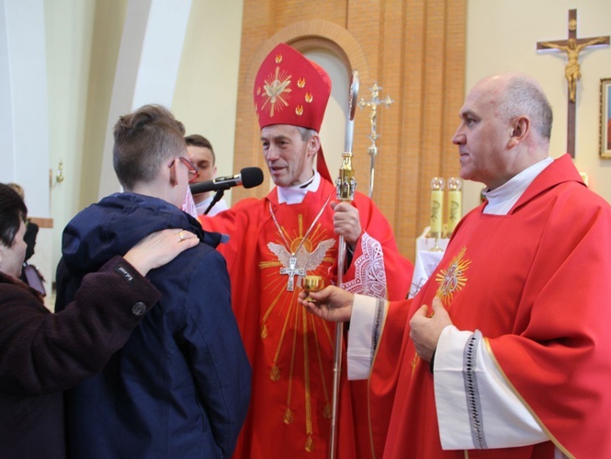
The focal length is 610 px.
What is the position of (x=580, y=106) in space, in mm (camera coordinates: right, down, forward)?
(3405, -1526, 7516)

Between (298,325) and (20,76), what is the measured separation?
4.75 metres

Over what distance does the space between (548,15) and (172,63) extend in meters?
4.79

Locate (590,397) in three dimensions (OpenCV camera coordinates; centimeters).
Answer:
(64, 38, 137)

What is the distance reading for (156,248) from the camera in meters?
1.55

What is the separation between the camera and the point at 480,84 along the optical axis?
192cm

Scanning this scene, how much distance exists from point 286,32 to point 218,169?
2.26 meters

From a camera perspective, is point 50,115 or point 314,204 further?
point 50,115

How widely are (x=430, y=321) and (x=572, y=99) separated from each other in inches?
265

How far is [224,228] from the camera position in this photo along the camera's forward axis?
266 centimetres

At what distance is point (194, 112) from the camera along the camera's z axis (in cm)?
887

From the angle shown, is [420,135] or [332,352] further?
[420,135]

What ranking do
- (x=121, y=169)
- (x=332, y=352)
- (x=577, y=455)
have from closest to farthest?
(x=577, y=455) → (x=121, y=169) → (x=332, y=352)

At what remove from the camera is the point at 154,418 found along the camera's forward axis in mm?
1553

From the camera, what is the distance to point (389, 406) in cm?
212

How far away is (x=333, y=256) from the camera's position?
252 cm

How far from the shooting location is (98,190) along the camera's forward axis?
265 inches

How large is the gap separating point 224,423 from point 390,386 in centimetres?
66

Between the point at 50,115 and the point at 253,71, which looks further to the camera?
the point at 253,71

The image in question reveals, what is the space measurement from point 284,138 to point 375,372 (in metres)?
1.07

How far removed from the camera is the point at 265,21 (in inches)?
360

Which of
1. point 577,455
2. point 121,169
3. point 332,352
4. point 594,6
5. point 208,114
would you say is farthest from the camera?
point 208,114

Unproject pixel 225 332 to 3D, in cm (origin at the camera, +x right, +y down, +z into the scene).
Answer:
(-22, 28, 167)
